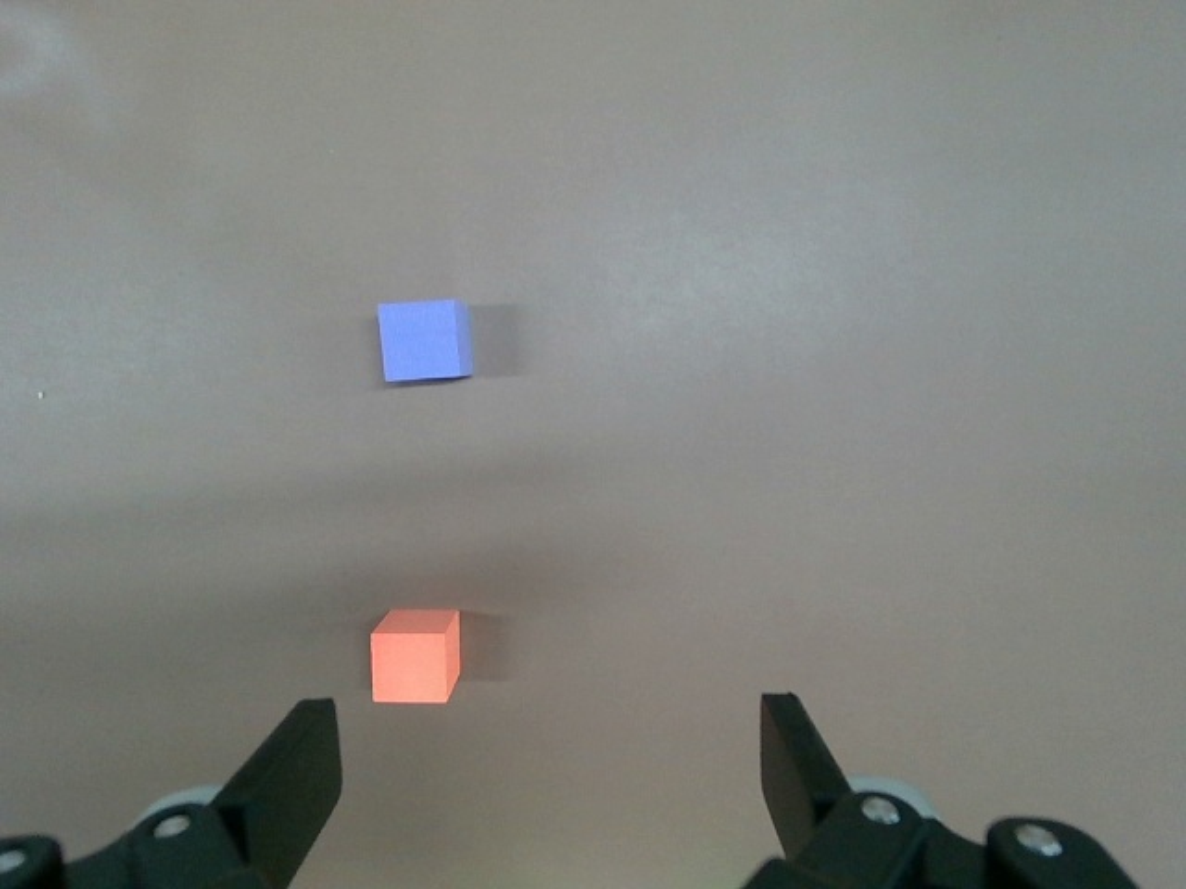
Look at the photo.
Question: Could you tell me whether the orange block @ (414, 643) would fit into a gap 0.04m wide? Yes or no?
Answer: no

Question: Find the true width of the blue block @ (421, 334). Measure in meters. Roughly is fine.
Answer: 0.07

